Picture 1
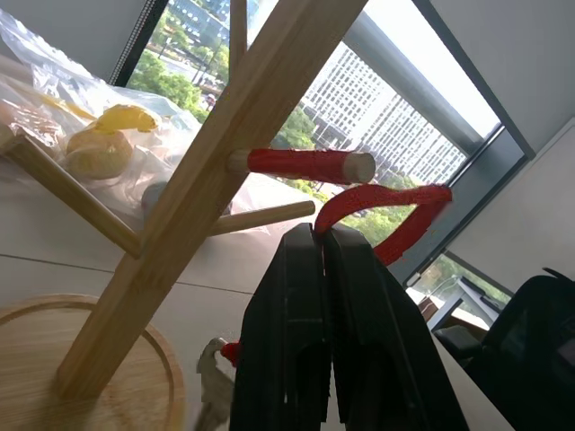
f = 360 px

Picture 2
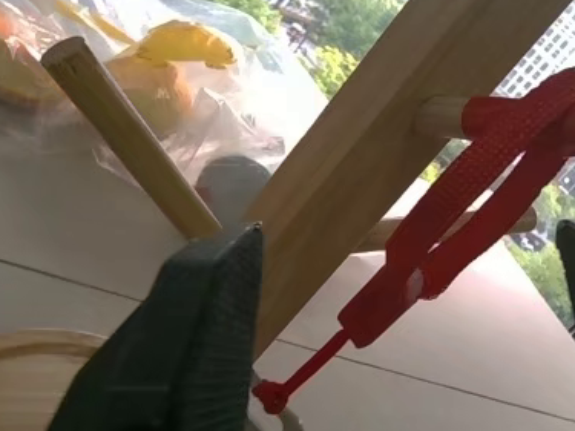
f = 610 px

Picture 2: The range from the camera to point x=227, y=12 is 20.0 inches.
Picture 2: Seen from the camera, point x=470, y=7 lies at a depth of 5.2 inches.
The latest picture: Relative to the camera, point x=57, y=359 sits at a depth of 9.1 inches.
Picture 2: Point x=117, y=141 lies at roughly 6.0 inches from the camera.
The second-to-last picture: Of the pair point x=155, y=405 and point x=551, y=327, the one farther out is point x=551, y=327.
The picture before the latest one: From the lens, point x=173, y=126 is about 16.4 inches away.
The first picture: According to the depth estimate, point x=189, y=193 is 5.9 inches from the camera.
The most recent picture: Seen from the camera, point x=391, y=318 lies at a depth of 5.4 inches.
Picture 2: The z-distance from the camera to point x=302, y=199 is 6.0 inches.
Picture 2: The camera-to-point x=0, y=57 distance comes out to 13.2 inches.
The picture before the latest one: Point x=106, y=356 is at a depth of 7.3 inches.
